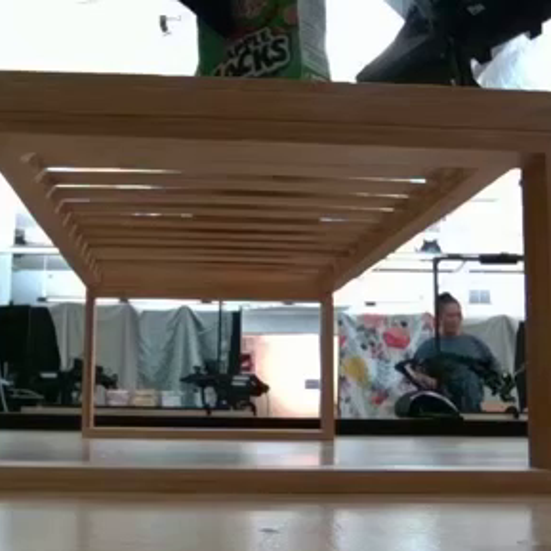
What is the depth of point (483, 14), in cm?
49.4
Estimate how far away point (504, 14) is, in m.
0.50
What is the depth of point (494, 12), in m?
0.50
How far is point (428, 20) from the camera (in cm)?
51.2
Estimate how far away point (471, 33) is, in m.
0.54
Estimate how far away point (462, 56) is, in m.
0.54
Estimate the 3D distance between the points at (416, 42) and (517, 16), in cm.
7.8
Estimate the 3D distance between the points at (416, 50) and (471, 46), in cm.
6.3
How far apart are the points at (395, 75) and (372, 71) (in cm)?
2.0
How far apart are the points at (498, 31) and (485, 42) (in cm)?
1.2
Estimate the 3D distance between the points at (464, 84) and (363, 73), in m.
0.10
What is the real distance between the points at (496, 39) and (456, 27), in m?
0.04
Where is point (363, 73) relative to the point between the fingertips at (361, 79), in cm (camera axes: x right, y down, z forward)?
0.0, -0.3, -0.6
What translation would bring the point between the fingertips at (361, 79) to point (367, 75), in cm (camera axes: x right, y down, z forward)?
0.2, 0.1, -1.0
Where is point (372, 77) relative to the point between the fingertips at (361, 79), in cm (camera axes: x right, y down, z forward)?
0.8, 0.2, -0.9
